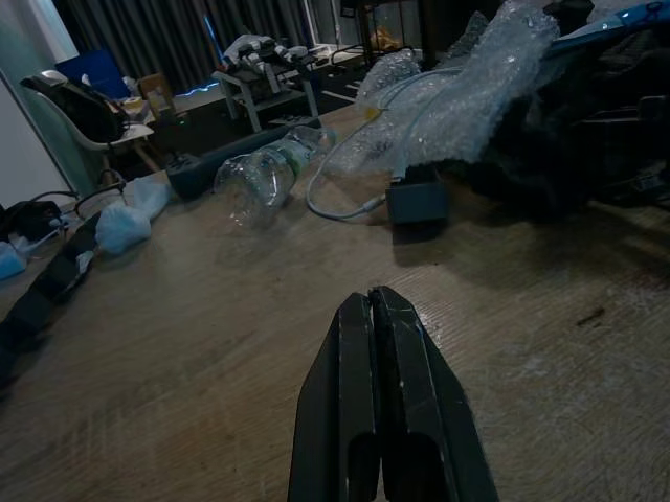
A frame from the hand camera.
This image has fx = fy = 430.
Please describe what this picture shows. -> In a dimly lit room, a dark two-fingered gripper extends over a wooden surface holding a clear plastic bottle, bubble wrap, a cable and other assorted items, with a chair and dark curtains in the background.
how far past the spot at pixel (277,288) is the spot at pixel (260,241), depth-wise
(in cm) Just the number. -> 6.5
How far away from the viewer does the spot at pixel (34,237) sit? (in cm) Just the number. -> 47.3
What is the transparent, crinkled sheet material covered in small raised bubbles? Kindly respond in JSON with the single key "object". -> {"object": "bubble wrap"}
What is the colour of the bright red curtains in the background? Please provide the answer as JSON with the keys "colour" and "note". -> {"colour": "dark grey", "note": "The curtains are not bright red; they appear dark grey or nearly black."}
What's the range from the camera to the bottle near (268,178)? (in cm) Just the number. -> 38.7
